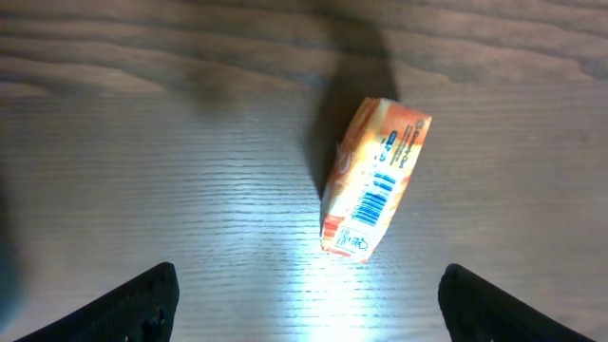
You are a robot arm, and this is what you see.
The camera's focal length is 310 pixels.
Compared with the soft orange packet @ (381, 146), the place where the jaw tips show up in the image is lower.
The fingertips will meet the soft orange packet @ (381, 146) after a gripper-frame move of 3.3 centimetres to the right, 2.3 centimetres up and 5.3 centimetres forward.
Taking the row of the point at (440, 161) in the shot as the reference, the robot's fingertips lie below it.
